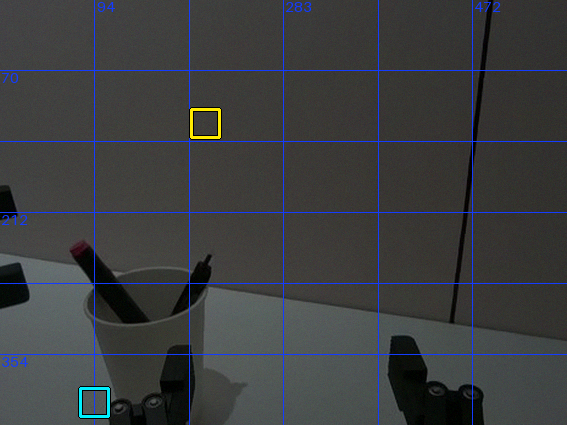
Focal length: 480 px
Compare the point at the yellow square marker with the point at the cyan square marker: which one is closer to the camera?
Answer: From the camera's viewpoint, the closer of the point at the yellow square marker and the point at the cyan square marker is the point at the cyan square marker.
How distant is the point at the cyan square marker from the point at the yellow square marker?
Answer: The point at the yellow square marker and the point at the cyan square marker sit about 29.3 cm from each other.
